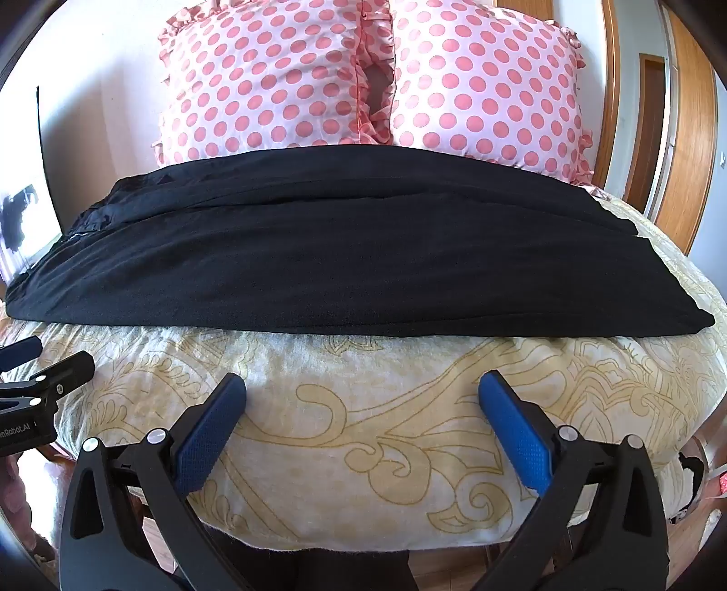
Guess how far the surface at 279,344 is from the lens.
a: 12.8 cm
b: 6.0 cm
a

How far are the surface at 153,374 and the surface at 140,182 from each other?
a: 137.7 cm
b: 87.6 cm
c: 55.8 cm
c

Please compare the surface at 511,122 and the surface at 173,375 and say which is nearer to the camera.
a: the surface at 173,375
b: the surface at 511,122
a

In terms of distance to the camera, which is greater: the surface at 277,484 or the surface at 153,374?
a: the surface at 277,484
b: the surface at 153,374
b

